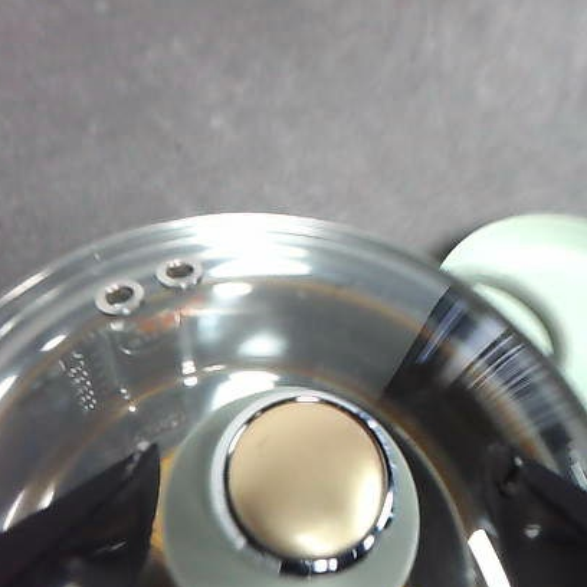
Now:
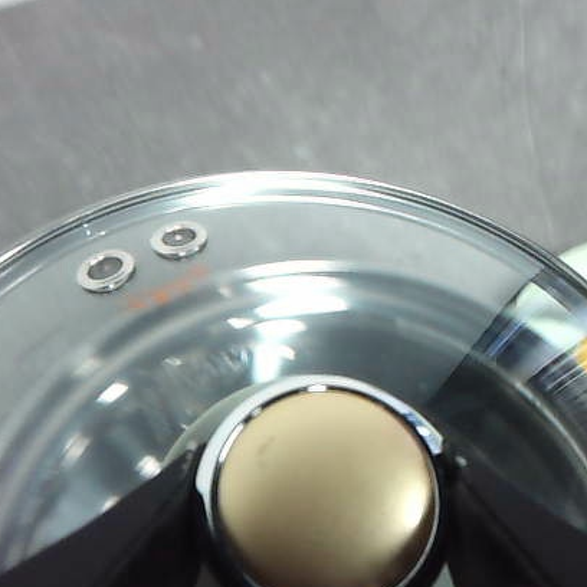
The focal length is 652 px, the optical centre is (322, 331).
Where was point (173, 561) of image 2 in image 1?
on the gripper
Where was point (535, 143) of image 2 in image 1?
[446, 124]
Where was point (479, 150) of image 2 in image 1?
[394, 128]
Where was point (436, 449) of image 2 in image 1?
moved
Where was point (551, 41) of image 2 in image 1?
[457, 28]
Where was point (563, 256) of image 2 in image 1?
[475, 231]
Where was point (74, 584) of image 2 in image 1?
on the gripper
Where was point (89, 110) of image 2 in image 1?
out of view
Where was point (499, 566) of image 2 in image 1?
on the gripper
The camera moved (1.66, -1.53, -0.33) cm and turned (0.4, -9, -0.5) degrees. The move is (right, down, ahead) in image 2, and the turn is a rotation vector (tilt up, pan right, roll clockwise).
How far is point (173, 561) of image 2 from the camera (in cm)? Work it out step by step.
Match in image 1: it moves with the camera, so can't triangulate
Estimated depth ≈ 10.7 cm
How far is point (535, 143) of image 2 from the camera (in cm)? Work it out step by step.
Match in image 1: (446, 124)
Lens distortion: small
Without the rotation = (446, 124) rotated by (-0.4, 9, 0.5) degrees = (558, 122)
Parallax in x = 558 − 535 = 23 px
Pixels from centre = 558 − 322 = 236 px
Depth = (focal length × move right − pixels from centre × move ahead) / parallax = (652 × 1.66 − 236 × (-0.33)) / 23 = (1082.32 − (-77.88)) / 23 = 1160.2 / 23 = 50.4 cm
